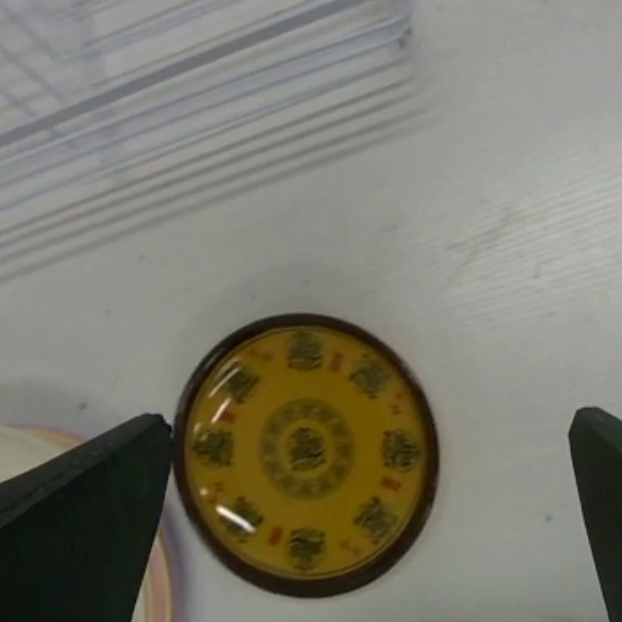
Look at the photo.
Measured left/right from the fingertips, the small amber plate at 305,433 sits 4.2 cm to the left.
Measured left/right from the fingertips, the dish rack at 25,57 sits 23.7 cm to the left.
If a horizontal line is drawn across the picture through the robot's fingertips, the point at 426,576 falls below it.
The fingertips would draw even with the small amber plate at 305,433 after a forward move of 12.6 cm.
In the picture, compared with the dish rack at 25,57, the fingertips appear lower.
